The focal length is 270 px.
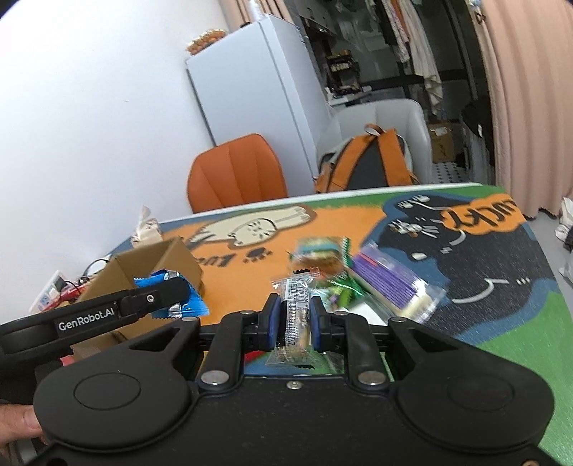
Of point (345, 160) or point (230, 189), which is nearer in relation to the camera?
point (345, 160)

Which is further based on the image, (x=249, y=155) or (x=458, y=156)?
(x=458, y=156)

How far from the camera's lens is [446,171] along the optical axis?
89.71 inches

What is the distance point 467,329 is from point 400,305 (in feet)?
0.25

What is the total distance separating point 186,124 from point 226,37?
1.632 ft

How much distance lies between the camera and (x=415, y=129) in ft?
2.45

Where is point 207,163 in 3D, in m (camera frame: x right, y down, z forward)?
(-0.429, -0.359, 1.246)

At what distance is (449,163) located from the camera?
2.41 meters

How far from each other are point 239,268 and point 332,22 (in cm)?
314.7

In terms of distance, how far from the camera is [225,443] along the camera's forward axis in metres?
0.04

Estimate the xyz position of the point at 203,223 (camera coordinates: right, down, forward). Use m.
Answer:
(-0.256, -0.035, 0.726)

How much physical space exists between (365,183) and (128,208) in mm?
915

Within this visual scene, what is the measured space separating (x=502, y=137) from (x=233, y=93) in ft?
4.87

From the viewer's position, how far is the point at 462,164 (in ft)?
7.44

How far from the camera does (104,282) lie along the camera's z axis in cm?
35.7

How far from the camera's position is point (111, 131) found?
0.85 meters

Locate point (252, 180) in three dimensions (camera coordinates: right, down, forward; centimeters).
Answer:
(-19.4, -26.3, 123.3)

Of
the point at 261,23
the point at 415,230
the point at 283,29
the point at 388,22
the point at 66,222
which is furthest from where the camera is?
the point at 388,22

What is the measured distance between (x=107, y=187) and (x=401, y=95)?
307.1 cm

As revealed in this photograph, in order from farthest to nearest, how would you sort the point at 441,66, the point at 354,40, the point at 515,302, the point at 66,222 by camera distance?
the point at 354,40, the point at 441,66, the point at 66,222, the point at 515,302

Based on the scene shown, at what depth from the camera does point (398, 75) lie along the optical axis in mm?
2560

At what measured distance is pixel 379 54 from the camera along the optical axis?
2536 millimetres

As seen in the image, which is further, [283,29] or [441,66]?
[441,66]
